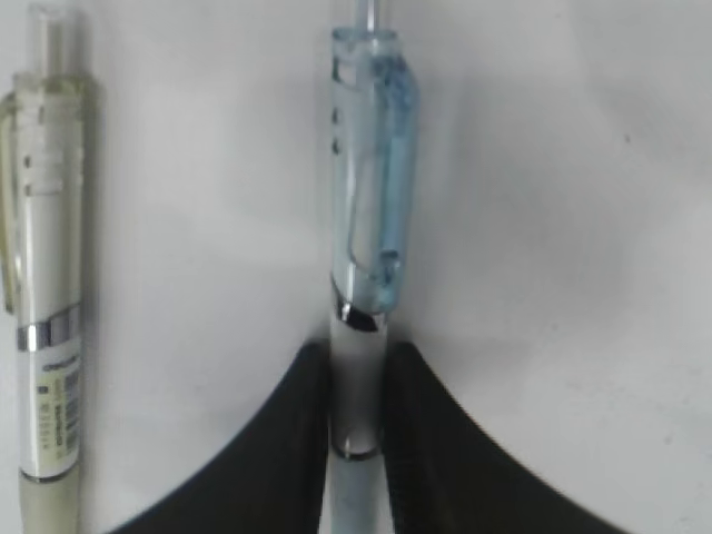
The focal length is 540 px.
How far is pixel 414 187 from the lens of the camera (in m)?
0.105

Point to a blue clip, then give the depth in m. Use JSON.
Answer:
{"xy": [373, 223], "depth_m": 0.100}

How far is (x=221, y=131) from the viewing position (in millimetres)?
101

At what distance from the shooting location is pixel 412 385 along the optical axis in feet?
0.316

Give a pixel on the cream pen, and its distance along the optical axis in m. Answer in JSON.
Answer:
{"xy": [50, 302], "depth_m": 0.104}

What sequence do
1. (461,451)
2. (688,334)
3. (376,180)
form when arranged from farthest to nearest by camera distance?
(688,334) → (376,180) → (461,451)

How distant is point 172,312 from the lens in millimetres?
115

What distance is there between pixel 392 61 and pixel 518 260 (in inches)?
1.87

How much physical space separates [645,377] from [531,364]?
2.6cm

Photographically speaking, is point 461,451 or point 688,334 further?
point 688,334

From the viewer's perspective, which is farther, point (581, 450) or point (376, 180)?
point (581, 450)

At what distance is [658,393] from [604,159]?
2.28 inches

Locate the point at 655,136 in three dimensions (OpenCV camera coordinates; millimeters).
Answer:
(55, -20, 102)

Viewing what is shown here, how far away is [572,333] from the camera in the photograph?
4.65 inches

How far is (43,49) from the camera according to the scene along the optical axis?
9.5 centimetres

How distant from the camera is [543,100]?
9.9 centimetres

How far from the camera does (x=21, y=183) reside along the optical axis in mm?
94

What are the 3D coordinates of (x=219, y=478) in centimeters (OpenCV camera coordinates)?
(-1.8, 3.0, 7.0)

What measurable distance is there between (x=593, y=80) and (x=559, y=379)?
6.4cm
